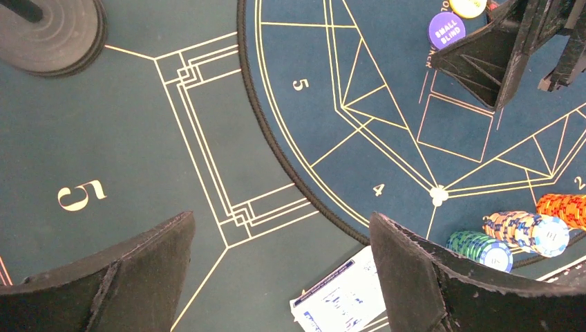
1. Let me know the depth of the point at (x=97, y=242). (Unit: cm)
It's about 30.8 centimeters away.
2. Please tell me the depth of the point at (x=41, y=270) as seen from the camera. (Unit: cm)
Looks like 30.2 centimeters.
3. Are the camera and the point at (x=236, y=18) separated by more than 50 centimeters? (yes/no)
No.
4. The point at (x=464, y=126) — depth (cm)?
About 35.9 centimeters from the camera.
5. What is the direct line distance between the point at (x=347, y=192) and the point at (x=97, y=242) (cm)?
Straight line: 27.5 centimeters.
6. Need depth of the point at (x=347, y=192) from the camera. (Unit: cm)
It's about 34.1 centimeters away.
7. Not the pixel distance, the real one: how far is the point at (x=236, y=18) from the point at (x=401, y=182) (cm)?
Around 26.3 centimeters, point to point.
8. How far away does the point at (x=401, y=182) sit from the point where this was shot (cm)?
The point at (x=401, y=182) sits about 34.9 centimeters away.
